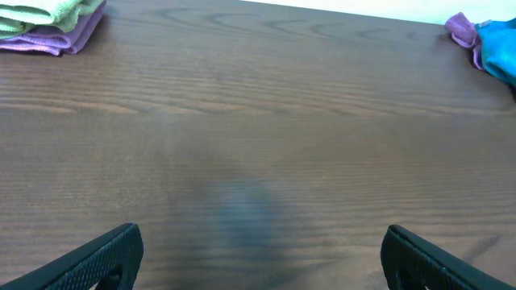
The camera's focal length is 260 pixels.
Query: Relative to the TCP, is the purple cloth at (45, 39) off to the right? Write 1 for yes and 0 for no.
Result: 0
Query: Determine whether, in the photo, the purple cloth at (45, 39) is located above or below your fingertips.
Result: In the photo, the purple cloth at (45, 39) is above the fingertips.
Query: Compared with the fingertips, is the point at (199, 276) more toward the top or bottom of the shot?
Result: The point at (199, 276) is nearer the bottom of the shot than the fingertips.
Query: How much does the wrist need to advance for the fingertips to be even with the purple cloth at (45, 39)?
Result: 10.3 in ahead.
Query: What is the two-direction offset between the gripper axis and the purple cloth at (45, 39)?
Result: Shift 10.1 in left and 2.0 in up.
